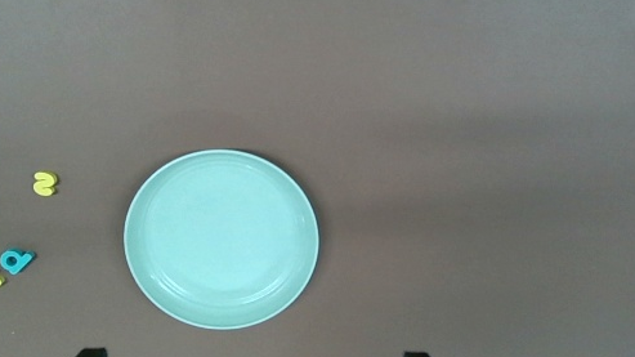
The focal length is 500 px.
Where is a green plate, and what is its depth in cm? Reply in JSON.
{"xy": [222, 239], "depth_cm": 53.2}
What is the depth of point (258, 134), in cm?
50.6
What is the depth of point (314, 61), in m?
0.488
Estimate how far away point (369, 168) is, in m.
0.521
